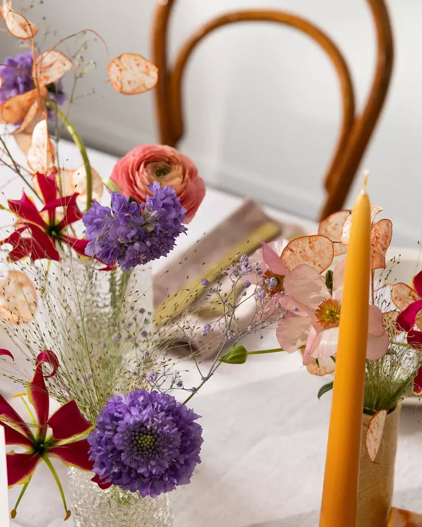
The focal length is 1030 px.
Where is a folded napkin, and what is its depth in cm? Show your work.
Location: (211, 267)
Endpoints: (164, 332), (262, 210)
Size in the image = sqrt((262 - 164)**2 + (332 - 210)**2) = 156 px
Real size ~ 13.0 cm
Depth = focal length * real size / size in the image = 1030 * 13.0 / 156 = 85.8 cm
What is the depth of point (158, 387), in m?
0.51
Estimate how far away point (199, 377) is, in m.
0.75
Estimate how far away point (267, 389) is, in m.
0.76
